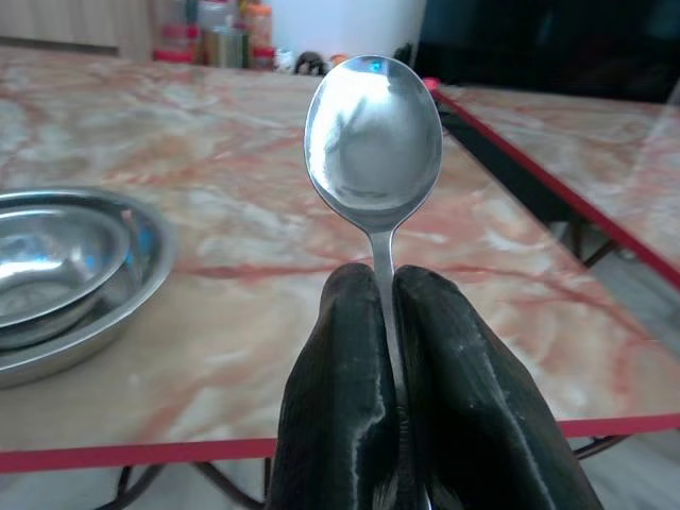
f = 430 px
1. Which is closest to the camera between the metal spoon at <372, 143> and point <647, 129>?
metal spoon at <372, 143>
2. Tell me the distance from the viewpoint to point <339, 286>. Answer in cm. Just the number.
8.4
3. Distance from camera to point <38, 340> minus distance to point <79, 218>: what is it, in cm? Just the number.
-7.1
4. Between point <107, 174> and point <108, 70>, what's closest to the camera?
point <107, 174>
